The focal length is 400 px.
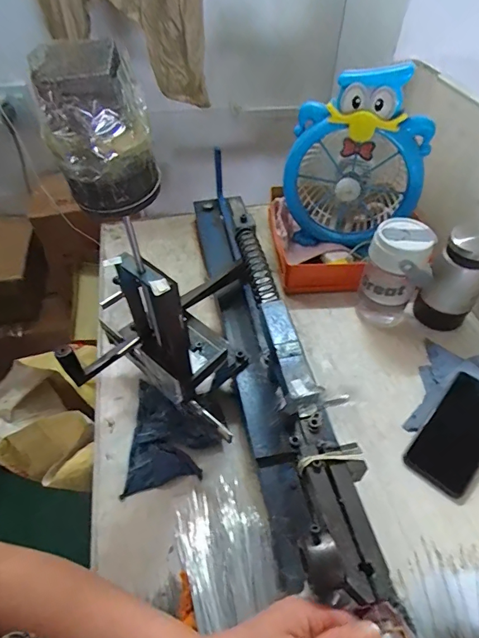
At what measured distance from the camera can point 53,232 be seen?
107.0cm

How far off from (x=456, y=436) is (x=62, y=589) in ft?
1.51

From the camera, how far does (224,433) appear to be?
1.474 feet

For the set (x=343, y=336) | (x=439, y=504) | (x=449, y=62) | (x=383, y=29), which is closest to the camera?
(x=439, y=504)

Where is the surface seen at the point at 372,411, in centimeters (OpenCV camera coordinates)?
(18.2, 12.8, 54.4)

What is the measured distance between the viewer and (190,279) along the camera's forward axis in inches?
28.92

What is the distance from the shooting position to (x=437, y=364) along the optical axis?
593mm

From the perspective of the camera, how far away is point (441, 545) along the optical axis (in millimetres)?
439

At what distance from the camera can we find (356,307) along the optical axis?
2.216 ft

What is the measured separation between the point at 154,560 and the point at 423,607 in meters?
0.27

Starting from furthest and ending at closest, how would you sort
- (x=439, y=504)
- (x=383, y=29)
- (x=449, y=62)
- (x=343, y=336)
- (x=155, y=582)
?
(x=383, y=29)
(x=449, y=62)
(x=343, y=336)
(x=439, y=504)
(x=155, y=582)

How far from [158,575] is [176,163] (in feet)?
3.52

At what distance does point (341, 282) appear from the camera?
0.68 meters

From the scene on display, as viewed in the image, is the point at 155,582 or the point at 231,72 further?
the point at 231,72

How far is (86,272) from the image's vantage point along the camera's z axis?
1.08 meters

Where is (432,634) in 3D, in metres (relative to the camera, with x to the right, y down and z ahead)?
(0.178, 0.291, 0.364)

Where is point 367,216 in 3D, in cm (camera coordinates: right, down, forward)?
(25.8, -20.8, 80.0)

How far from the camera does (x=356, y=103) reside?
0.60 m

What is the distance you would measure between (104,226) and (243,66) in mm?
594

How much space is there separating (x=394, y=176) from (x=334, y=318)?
1.072ft

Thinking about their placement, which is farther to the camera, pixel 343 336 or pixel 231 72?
pixel 231 72

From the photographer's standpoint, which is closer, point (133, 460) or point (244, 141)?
point (133, 460)

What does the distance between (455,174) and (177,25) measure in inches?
21.32
